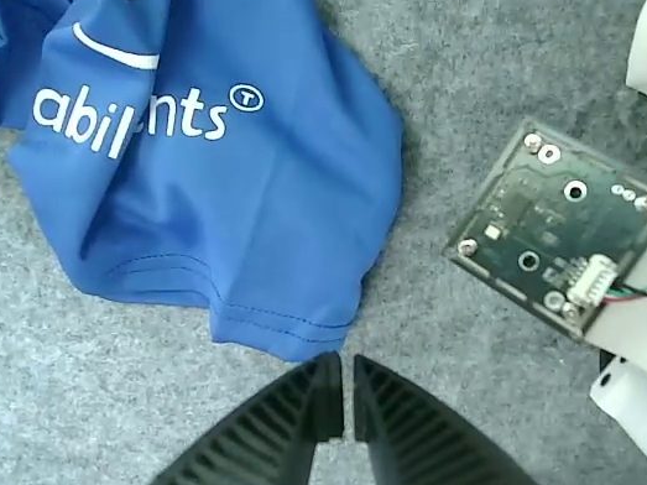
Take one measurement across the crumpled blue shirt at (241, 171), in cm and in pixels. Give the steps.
Actual size: about 13.8 cm
Opposite edges: (15, 171), (401, 171)
Size in pixels = 401 - 15 = 386 px
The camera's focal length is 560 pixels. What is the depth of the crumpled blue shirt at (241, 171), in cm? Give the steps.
Distance = focal length * actual size / size in pixels = 560 * 13.8 / 386 = 20.0 cm
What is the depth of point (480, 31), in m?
0.22
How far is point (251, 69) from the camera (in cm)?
20.2
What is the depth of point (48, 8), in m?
0.20
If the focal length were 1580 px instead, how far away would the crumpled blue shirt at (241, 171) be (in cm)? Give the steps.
Distance = focal length * actual size / size in pixels = 1580 * 13.8 / 386 = 56.5 cm
